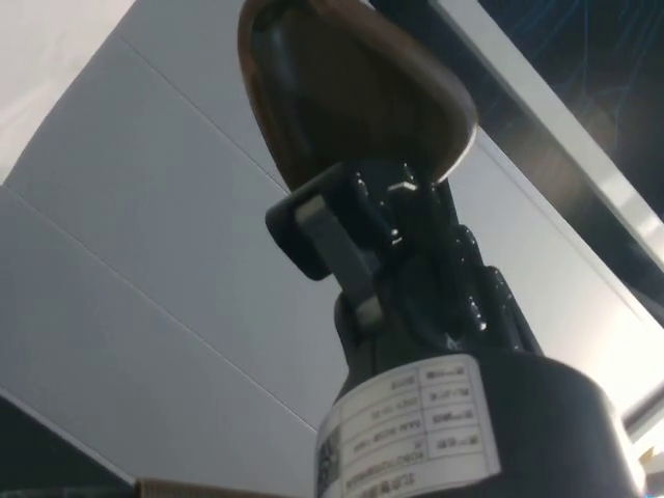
> quick check: the surface at column 38, row 156 or the surface at column 160, row 400 closer to cam?
A) the surface at column 38, row 156
B) the surface at column 160, row 400
A
> Give me the depth of the surface at column 28, row 253.
A) 0.45 m
B) 0.75 m
C) 1.27 m
D) 0.26 m
C
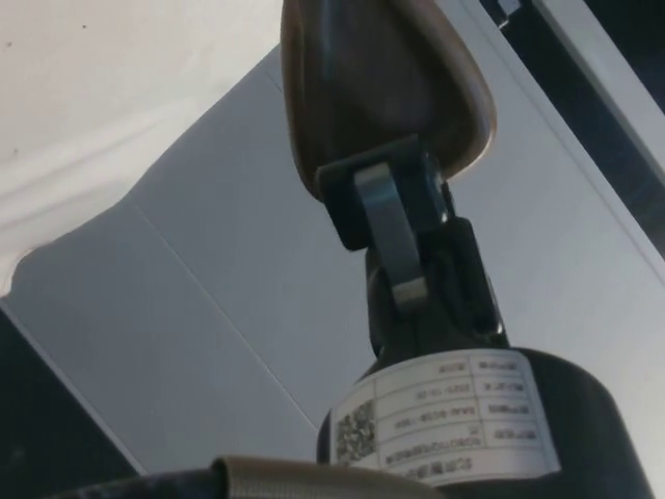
> quick check: the surface at column 91, row 34 or the surface at column 263, row 292 closer to cam?
A) the surface at column 91, row 34
B) the surface at column 263, row 292
A
> Give me the depth of the surface at column 620, row 31.
A) 5.86 m
B) 0.86 m
C) 1.64 m
D) 3.10 m
C
